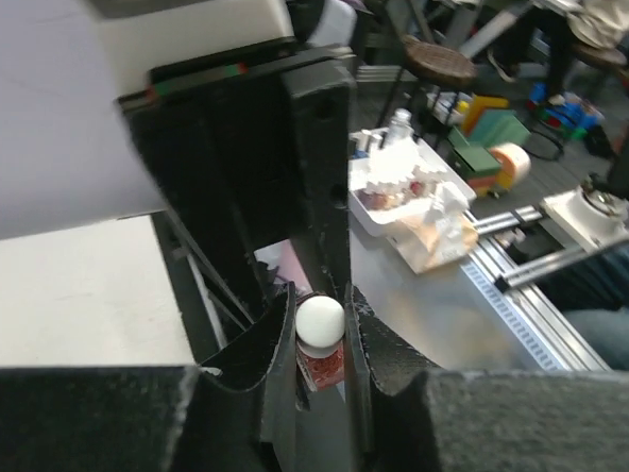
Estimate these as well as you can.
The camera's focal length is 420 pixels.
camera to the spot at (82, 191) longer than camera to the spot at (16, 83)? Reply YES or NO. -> YES.
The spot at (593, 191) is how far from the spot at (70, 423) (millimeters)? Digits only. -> 1023
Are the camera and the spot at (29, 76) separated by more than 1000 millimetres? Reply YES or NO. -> NO.
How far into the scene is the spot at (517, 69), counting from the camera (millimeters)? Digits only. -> 2945
